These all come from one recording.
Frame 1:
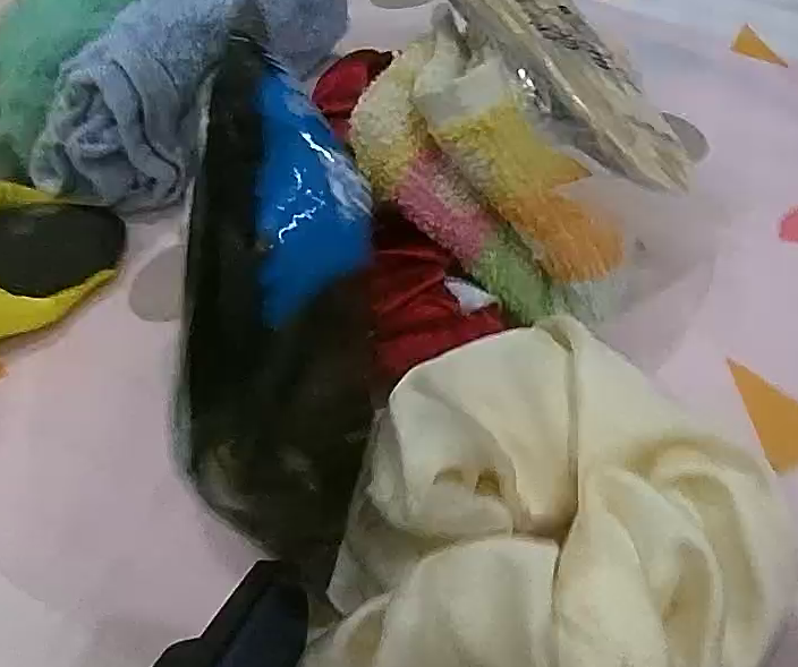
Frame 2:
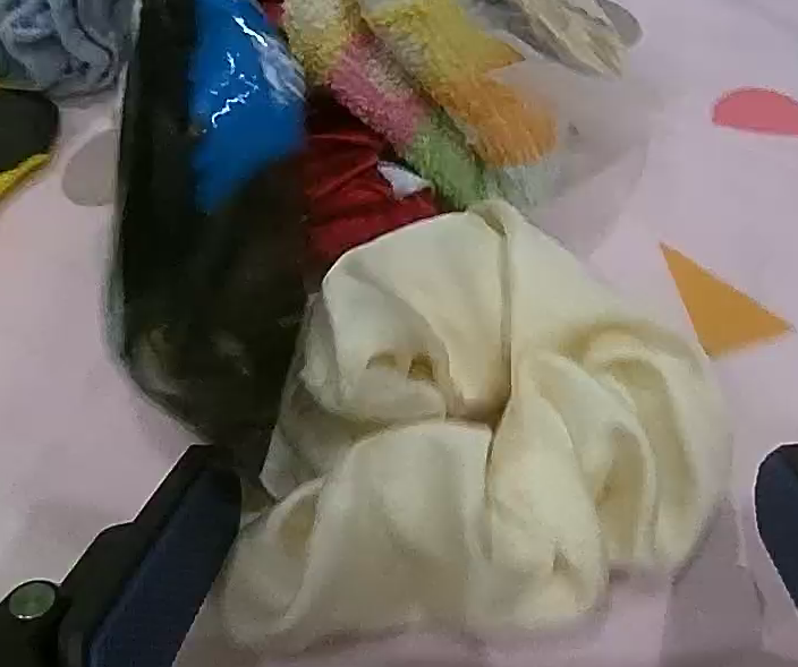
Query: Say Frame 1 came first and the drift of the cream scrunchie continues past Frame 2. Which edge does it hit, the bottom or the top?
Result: the top
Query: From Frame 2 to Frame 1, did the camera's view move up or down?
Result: up
